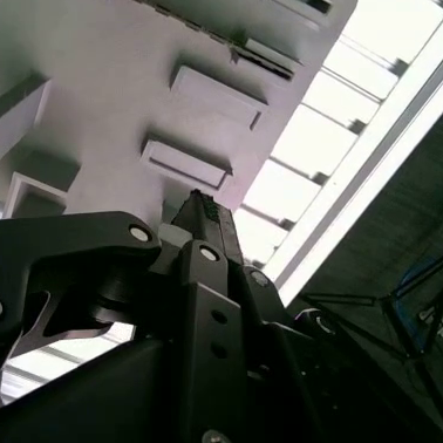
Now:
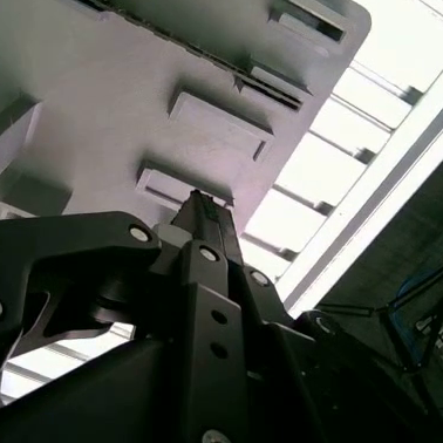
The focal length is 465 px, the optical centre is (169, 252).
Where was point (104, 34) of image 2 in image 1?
[109, 13]
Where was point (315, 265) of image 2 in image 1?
[311, 236]
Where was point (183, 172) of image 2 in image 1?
[184, 144]
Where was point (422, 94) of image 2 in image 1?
[408, 65]
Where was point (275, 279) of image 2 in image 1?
[274, 251]
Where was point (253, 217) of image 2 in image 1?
[251, 187]
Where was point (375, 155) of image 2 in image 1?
[365, 125]
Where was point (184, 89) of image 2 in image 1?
[184, 63]
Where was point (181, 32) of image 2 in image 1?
[180, 10]
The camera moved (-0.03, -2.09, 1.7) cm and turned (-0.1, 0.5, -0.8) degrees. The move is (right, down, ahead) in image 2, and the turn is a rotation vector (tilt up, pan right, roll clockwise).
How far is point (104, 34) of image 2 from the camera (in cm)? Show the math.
In image 1: (109, 13)
Lens distortion: small
Corrected for the turn = (109, 13) rotated by (0.1, -0.5, 0.8) degrees = (108, 11)
Parallax in y = 11 - 34 = -23 px
Pixels from centre = 11 - 252 = -241 px
Depth = (focal length * move down - pixels from centre * move ahead) / parallax = (465 * (-2.09) - (-241) * 1.7) / (-23) = (-971.85 - (-409.7)) / (-23) = -562.15 / (-23) = 24.4 cm
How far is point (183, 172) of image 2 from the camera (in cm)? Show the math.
In image 1: (184, 144)
Lens distortion: small
Corrected for the turn = (184, 144) rotated by (0.1, -0.5, 0.8) degrees = (181, 143)
Parallax in y = 143 - 172 = -29 px
Pixels from centre = 143 - 252 = -109 px
Depth = (focal length * move down - pixels from centre * move ahead) / parallax = (465 * (-2.09) - (-109) * 1.7) / (-29) = (-971.85 - (-185.3)) / (-29) = -786.55 / (-29) = 27.1 cm
